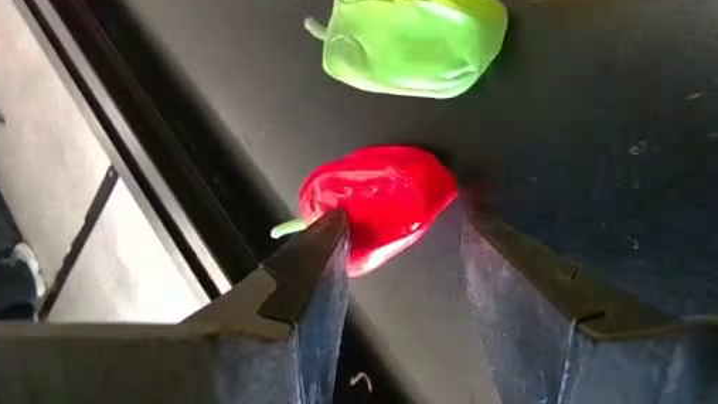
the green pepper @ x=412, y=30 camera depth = 8.4 centimeters
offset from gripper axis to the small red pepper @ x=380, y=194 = 0.8 centimeters to the left and 1.3 centimeters up
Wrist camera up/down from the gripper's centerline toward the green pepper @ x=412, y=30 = Up
